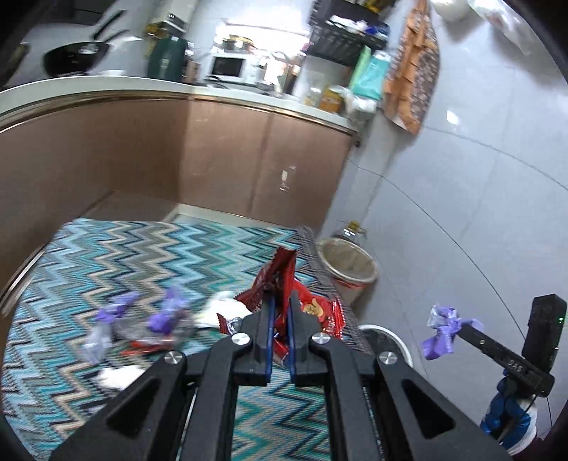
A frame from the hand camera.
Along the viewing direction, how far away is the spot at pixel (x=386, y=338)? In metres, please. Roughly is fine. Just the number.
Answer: 0.59
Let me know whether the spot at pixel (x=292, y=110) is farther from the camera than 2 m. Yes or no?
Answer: No.
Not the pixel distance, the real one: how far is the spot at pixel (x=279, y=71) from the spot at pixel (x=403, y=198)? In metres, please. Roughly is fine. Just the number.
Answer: 1.26
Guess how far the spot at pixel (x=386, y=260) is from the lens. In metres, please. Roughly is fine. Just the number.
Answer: 0.82
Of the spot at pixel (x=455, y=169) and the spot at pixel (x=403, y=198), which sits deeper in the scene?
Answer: spot at pixel (x=403, y=198)
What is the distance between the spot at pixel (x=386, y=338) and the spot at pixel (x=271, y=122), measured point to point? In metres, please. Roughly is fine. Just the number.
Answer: 1.08
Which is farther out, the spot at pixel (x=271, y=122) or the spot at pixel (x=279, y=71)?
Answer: spot at pixel (x=279, y=71)
